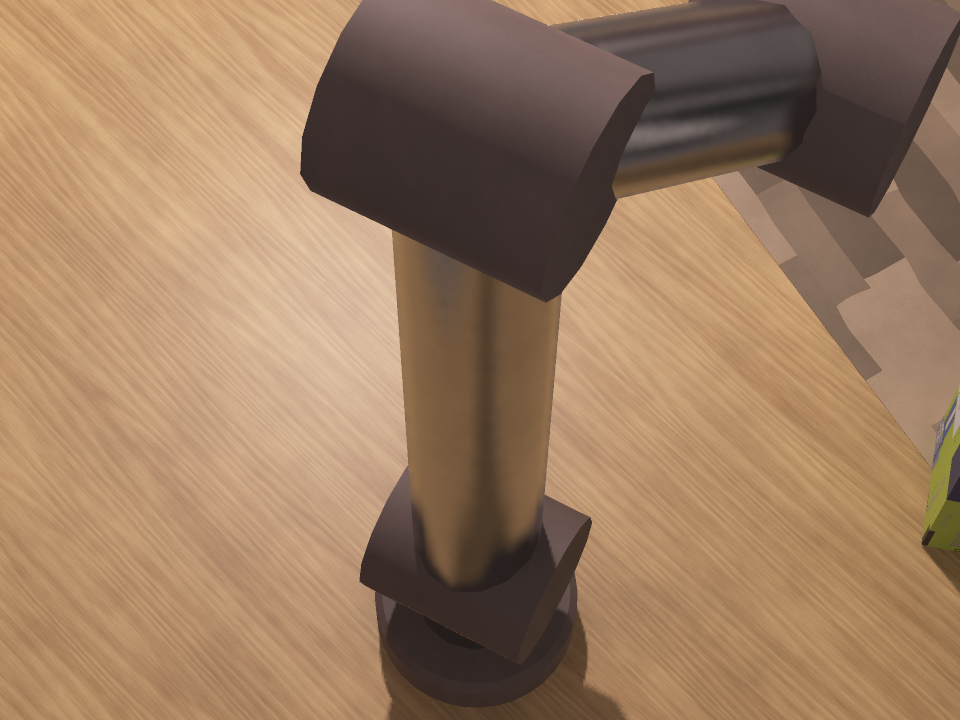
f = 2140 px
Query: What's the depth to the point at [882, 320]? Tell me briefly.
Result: Somewhere near 121.1 centimeters.
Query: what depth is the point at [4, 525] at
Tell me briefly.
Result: Approximately 115.8 centimeters.
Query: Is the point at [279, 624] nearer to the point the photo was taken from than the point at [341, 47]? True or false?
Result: False.
